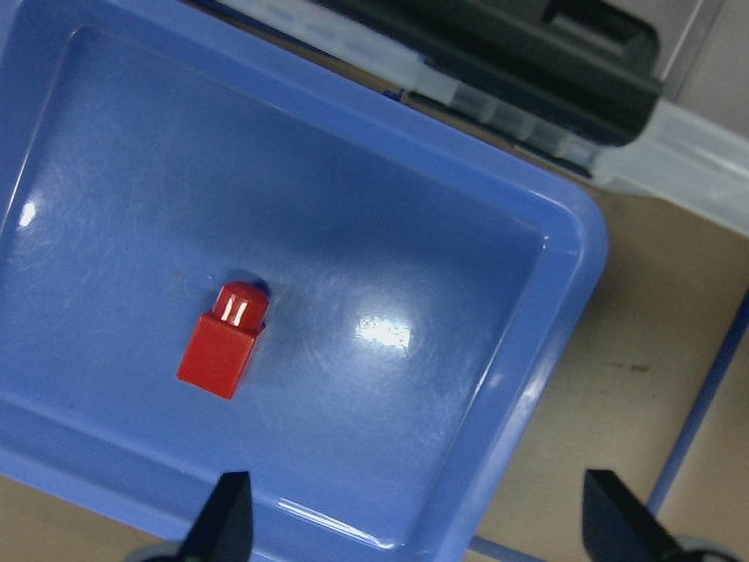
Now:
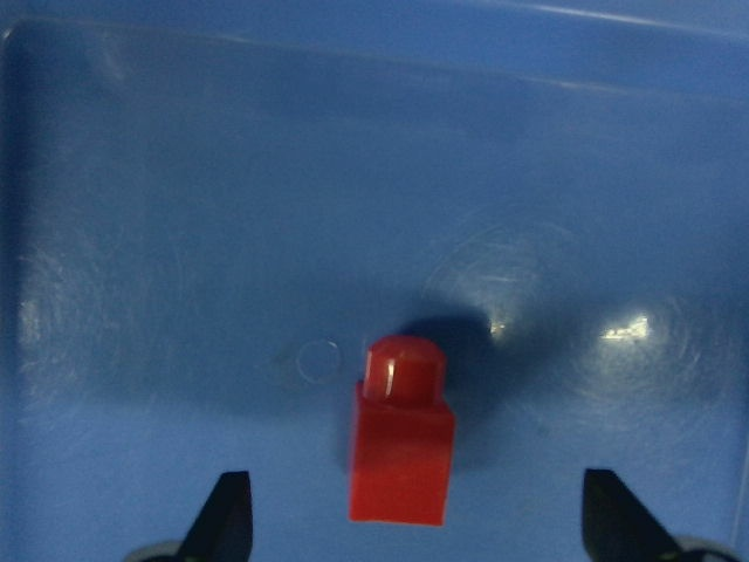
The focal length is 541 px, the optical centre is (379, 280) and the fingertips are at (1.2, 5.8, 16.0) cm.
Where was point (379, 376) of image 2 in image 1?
[223, 302]
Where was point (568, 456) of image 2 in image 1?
[337, 398]
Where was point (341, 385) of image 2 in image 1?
[204, 303]
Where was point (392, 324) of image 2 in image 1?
[246, 278]
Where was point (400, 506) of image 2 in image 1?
[208, 379]
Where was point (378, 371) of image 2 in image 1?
[223, 299]
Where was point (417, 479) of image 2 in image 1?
[222, 366]
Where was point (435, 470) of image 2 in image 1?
[235, 365]
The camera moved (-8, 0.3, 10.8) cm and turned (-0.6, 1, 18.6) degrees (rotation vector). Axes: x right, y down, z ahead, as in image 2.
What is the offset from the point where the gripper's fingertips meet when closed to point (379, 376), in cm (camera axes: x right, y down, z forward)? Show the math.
Same point in image 1: (223, 302)
Lens distortion: small
Corrected for the turn = (223, 302) rotated by (0.6, -1, -18.6) degrees = (227, 347)
Parallax in x = 227 − 379 = -152 px
Pixels from centre = 227 − 379 = -152 px
Depth = (focal length × move right − pixels from centre × move ahead) ÷ parallax = (541 × (-8) − (-152) × 10.8) ÷ (-152) = (-4328 − (-1641.6)) ÷ (-152) = -2686.4 ÷ (-152) = 17.7 cm
Right of the camera = (x − centre x) × depth ÷ focal length = (379 − 379) × 17.7 ÷ 541 = 0.0 cm
Down from the camera = (y − centre y) × depth ÷ focal length = (376 − 280) × 17.7 ÷ 541 = 3.1 cm
From the fingertips = (right, down, depth) − fingertips = (0.0, 3.1, 17.7) − (1.2, 5.8, 16.0) = (-1.2, -2.7, 1.7) cm
If I closed now, would that point be between the fingertips? no
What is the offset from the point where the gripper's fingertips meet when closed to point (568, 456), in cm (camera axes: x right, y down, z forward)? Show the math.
Same point in image 1: (337, 398)
Lens distortion: small
Corrected for the turn = (337, 398) rotated by (0.6, -1, -18.6) degrees = (367, 401)
Parallax in x = 367 − 568 = -201 px
Pixels from centre = 367 − 379 = -12 px
Depth = (focal length × move right − pixels from centre × move ahead) ÷ parallax = (541 × (-8) − (-12) × 10.8) ÷ (-201) = (-4328 − (-129.6)) ÷ (-201) = -4198.4 ÷ (-201) = 20.9 cm
Right of the camera = (x − centre x) × depth ÷ focal length = (568 − 379) × 20.9 ÷ 541 = 7.3 cm
Down from the camera = (y − centre y) × depth ÷ focal length = (456 − 280) × 20.9 ÷ 541 = 6.8 cm
From the fingertips = (right, down, depth) − fingertips = (7.3, 6.8, 20.9) − (1.2, 5.8, 16.0) = (6.1, 1.0, 4.9) cm
If I closed now, would that point be between the fingertips? no
